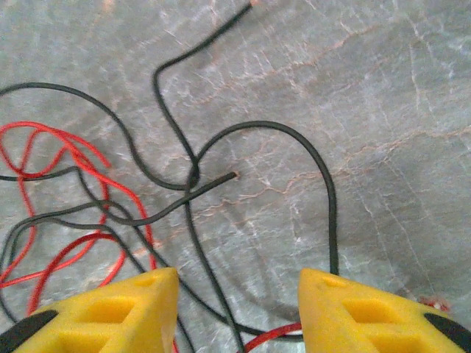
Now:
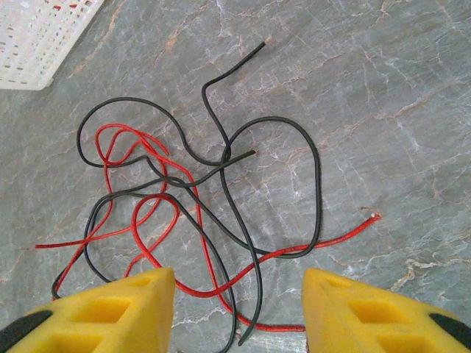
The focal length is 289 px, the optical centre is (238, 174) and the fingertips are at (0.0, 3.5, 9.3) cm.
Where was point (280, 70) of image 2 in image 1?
[275, 49]
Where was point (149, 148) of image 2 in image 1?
[79, 158]
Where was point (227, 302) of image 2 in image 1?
out of view
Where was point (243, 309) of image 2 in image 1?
out of view
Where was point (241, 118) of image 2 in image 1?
[214, 120]
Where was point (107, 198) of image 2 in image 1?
[28, 222]
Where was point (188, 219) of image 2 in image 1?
[139, 264]
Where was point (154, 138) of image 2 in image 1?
[87, 143]
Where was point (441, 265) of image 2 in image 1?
out of view
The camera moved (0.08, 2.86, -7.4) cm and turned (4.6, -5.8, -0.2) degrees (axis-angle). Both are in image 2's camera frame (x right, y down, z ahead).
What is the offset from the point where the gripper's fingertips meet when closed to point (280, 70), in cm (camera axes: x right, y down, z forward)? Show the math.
In image 1: (275, 49)
Lens distortion: small
Corrected for the turn = (275, 49) rotated by (-4.6, 5.8, 0.2) degrees = (304, 74)
Disparity in x = 304 - 280 = 24 px
Pixels from centre = 304 - 238 = 66 px
Depth = (focal length * move right - pixels from centre * move ahead) / disparity = (289 * 0.08 - 66 * (-7.4)) / 24 = (23.12 - (-488.4)) / 24 = 511.52 / 24 = 21.3 cm
Right of the camera = (x - centre x) * depth / focal length = (280 - 238) * 21.3 / 289 = 3.1 cm
Down from the camera = (y - centre y) * depth / focal length = (70 - 174) * 21.3 / 289 = -7.7 cm
Offset = (right, down, depth) - fingertips = (3.1, -7.7, 21.3) - (0.0, 3.5, 9.3) = (3.1, -11.2, 12.0) cm
Is that point where the fingertips would close? no
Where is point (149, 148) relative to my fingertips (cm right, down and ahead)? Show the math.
In image 1: (79, 158)
Lens distortion: small
Corrected for the turn = (79, 158) rotated by (-4.6, 5.8, 0.2) degrees = (115, 181)
Disparity in x = 115 - 149 = -34 px
Pixels from centre = 115 - 238 = -123 px
Depth = (focal length * move right - pixels from centre * move ahead) / disparity = (289 * 0.08 - (-123) * (-7.4)) / (-34) = (23.12 - 910.2) / (-34) = -887.08 / (-34) = 26.1 cm
Right of the camera = (x - centre x) * depth / focal length = (149 - 238) * 26.1 / 289 = -8.0 cm
Down from the camera = (y - centre y) * depth / focal length = (148 - 174) * 26.1 / 289 = -2.3 cm
Offset = (right, down, depth) - fingertips = (-8.0, -2.3, 26.1) - (0.0, 3.5, 9.3) = (-8.0, -5.8, 16.8) cm
Is that point where the fingertips would close? no
